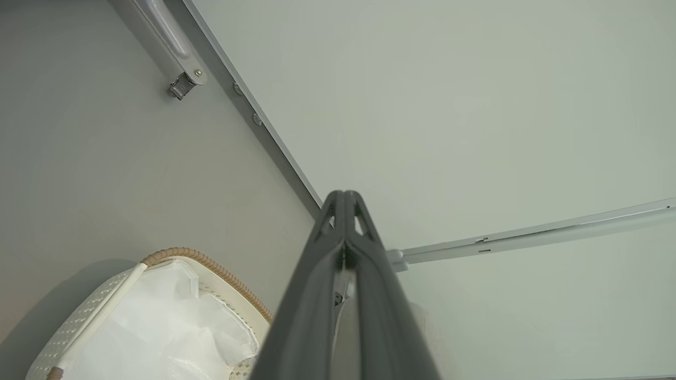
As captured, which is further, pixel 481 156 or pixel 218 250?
pixel 481 156

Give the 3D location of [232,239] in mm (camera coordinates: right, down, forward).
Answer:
(-238, 111, 631)

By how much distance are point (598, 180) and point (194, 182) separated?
919mm

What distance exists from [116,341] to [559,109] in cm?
85.2

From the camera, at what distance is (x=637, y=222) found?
68.4cm

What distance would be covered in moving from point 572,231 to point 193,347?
931 mm

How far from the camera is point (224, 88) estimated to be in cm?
72.8

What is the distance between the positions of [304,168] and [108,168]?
452mm

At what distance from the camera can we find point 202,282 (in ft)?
1.386

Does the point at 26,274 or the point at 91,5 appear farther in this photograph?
the point at 91,5

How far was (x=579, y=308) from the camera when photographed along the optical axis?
92.3 cm

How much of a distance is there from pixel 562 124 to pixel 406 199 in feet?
1.288

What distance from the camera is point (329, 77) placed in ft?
2.053

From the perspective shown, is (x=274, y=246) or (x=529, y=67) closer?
(x=529, y=67)

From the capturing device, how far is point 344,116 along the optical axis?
67.8 centimetres

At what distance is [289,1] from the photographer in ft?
1.790

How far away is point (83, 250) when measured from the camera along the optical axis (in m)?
0.389

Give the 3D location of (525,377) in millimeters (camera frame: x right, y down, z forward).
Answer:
(852, 855, 1245)

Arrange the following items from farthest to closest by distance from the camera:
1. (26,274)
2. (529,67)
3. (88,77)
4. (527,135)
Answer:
(527,135)
(529,67)
(88,77)
(26,274)

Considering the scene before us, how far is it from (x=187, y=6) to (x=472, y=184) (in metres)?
0.795

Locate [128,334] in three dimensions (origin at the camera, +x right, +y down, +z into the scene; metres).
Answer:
(-0.279, 0.193, 0.362)

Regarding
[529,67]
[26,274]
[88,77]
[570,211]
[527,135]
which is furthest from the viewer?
[570,211]

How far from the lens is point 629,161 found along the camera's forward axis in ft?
1.966
